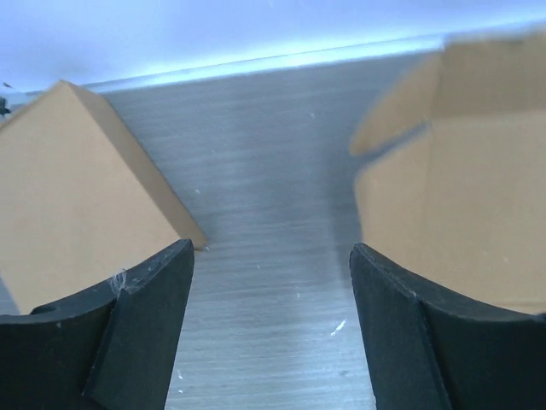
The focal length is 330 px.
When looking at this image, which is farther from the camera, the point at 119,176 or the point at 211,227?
the point at 211,227

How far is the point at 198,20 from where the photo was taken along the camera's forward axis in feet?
1.264

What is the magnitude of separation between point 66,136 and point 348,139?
33.2 centimetres

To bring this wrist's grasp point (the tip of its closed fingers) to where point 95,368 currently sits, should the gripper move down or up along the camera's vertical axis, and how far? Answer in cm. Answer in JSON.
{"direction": "down", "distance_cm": 1.7}

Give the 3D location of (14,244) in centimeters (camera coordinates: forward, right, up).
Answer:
(36.2, -28.3, -4.2)

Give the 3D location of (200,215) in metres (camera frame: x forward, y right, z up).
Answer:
(0.411, -0.090, -0.011)

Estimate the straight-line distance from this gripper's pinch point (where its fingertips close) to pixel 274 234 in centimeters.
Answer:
24.8

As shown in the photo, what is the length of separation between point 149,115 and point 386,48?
1.064 ft

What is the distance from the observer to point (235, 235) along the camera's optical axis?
402 mm

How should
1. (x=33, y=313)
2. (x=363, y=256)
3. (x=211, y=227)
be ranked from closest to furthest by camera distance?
1. (x=33, y=313)
2. (x=363, y=256)
3. (x=211, y=227)

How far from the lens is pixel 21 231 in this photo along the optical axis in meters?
0.364

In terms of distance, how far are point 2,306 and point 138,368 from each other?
0.444m

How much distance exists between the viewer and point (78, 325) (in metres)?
0.063

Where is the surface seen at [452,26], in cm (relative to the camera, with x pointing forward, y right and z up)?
(41.7, 22.6, 22.8)

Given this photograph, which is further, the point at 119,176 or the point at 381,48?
the point at 381,48

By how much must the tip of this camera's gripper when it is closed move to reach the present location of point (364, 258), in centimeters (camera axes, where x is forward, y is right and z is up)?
(-2.4, 3.7, -0.3)

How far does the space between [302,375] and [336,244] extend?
0.484 ft

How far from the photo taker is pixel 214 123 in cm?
43.5

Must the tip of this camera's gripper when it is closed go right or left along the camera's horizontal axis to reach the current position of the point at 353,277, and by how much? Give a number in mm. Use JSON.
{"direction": "right", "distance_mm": 37}

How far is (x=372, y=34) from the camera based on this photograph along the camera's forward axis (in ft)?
1.392

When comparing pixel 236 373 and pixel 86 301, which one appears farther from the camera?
pixel 236 373

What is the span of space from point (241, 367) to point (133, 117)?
34.6cm

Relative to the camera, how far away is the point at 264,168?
41.5cm

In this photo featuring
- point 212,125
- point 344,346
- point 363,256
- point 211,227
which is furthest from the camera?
point 212,125

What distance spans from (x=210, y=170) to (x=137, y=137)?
0.367 ft

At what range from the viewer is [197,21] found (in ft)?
1.268

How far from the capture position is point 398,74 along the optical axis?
0.421 metres
